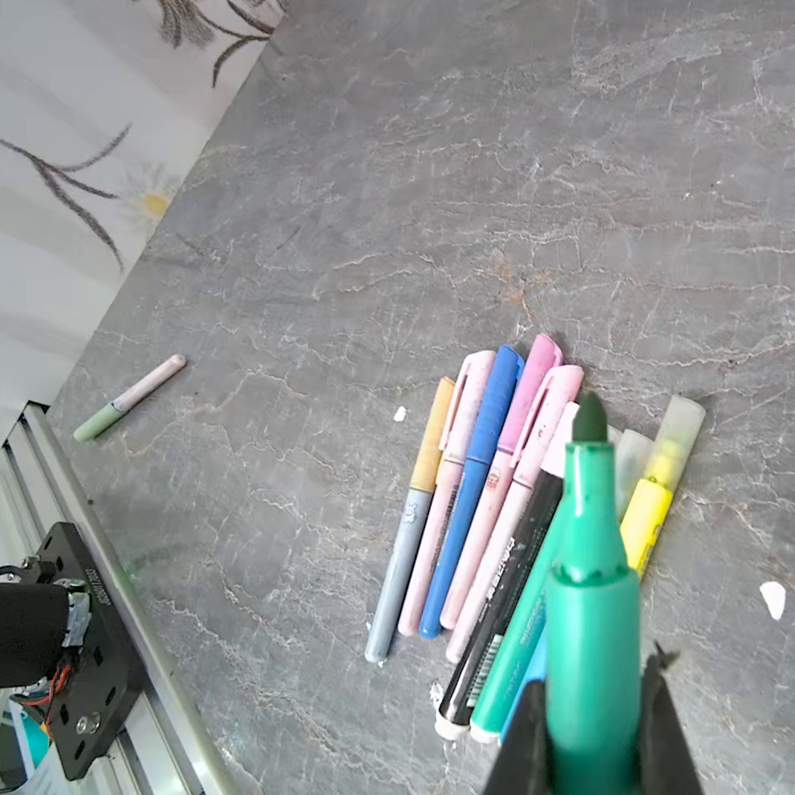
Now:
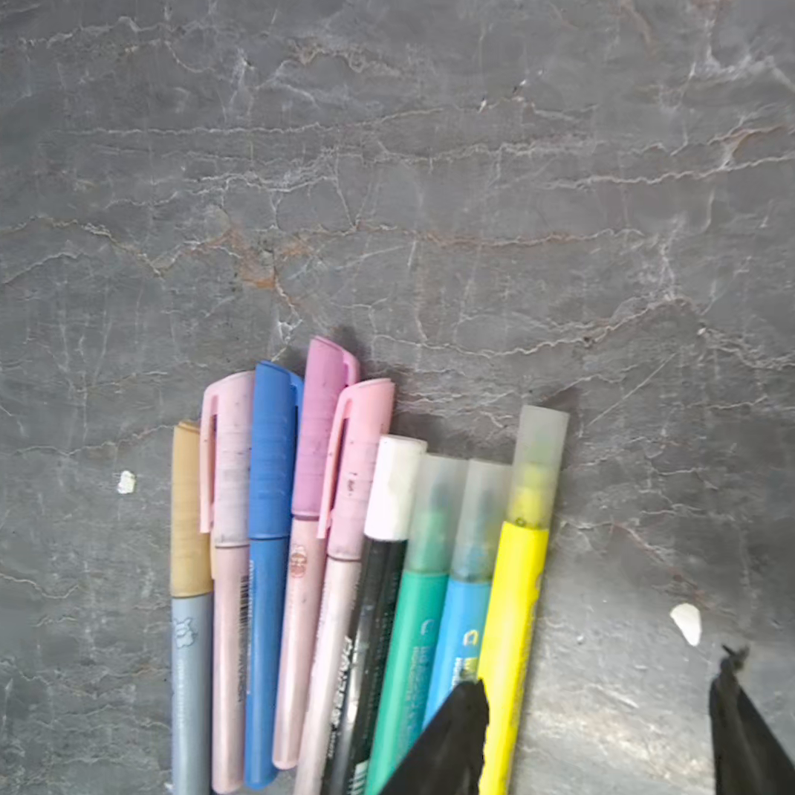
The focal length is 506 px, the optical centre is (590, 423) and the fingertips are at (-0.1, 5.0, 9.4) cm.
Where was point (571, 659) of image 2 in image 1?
[669, 605]
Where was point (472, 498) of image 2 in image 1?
[620, 457]
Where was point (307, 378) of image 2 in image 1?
[529, 359]
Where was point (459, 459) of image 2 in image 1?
[617, 430]
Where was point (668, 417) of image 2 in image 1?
[786, 429]
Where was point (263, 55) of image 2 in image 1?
[550, 161]
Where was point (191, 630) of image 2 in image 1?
[414, 513]
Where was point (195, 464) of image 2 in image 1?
[446, 404]
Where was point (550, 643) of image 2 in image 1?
[655, 588]
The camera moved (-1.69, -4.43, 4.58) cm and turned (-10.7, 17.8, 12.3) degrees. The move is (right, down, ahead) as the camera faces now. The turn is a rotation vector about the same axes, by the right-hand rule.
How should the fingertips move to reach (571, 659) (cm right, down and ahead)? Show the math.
Same point in image 1: (669, 605)
Lens distortion: small
With the camera's turn undone = (669, 605) rotated by (10.7, -17.8, -12.3) degrees = (537, 500)
Disparity in y = 500 - 659 = -159 px
Pixels from centre = 500 - 423 = 77 px
Depth = (focal length × move down - pixels from centre × move ahead) / disparity = (506 × (-4.43) - 77 × 4.58) / (-159) = (-2241.58 - 352.66) / (-159) = -2594.24 / (-159) = 16.3 cm
Right of the camera ≈ -0.6 cm
Down from the camera ≈ 7.1 cm
From the fingertips = (right, down, depth) - fingertips = (-0.6, 7.1, 16.3) - (-0.1, 5.0, 9.4) = (-0.5, 2.1, 6.9) cm
Between the fingers? no
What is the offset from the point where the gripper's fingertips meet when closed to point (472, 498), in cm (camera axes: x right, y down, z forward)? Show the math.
Same point in image 1: (620, 457)
Lens distortion: small
With the camera's turn undone = (620, 457) rotated by (10.7, -17.8, -12.3) degrees = (457, 372)
Disparity in y = 372 - 498 = -126 px
Pixels from centre = 372 - 423 = -51 px
Depth = (focal length × move down - pixels from centre × move ahead) / disparity = (506 × (-4.43) - (-51) × 4.58) / (-126) = (-2241.58 - (-233.58)) / (-126) = -2008 / (-126) = 15.9 cm
Right of the camera ≈ -3.8 cm
Down from the camera ≈ 2.2 cm
From the fingertips = (right, down, depth) - fingertips = (-3.8, 2.2, 15.9) - (-0.1, 5.0, 9.4) = (-3.7, -2.8, 6.5) cm
Between the fingers? no
